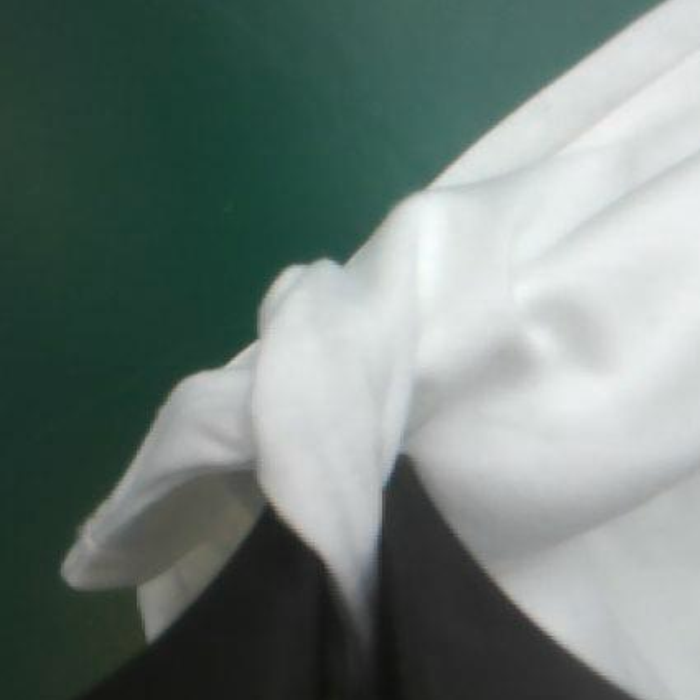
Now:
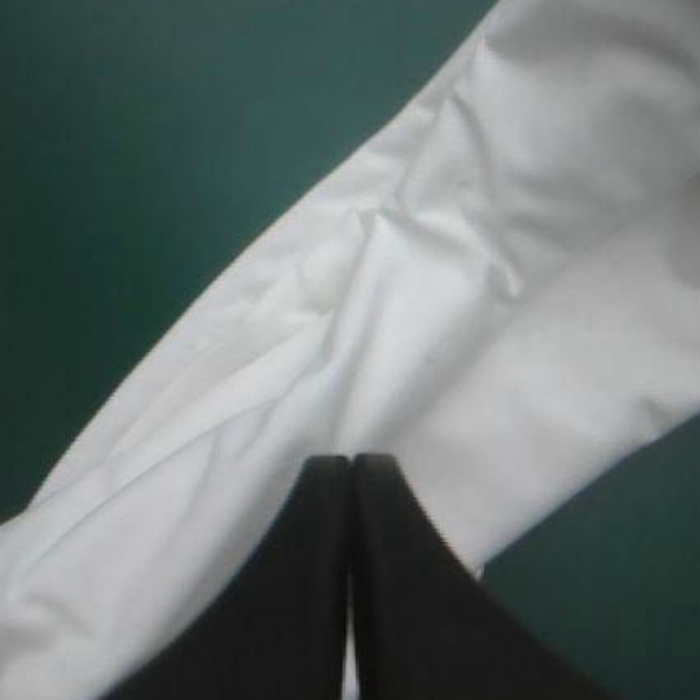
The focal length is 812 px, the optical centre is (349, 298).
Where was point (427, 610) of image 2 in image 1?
on the gripper
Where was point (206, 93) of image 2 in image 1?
out of view
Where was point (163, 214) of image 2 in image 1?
out of view
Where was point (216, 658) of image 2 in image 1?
on the gripper
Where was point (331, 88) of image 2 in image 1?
out of view
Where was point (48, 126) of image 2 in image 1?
out of view
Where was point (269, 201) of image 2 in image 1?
out of view
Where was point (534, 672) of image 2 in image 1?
on the gripper
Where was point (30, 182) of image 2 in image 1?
out of view
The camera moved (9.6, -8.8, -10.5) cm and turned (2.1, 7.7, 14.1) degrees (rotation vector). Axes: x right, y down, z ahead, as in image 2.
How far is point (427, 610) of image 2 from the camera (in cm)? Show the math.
Match in image 1: it moves with the camera, so can't triangulate
Depth ≈ 7.7 cm
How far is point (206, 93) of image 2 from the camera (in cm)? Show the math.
Match in image 1: out of view, so can't triangulate
Depth ≈ 28.8 cm
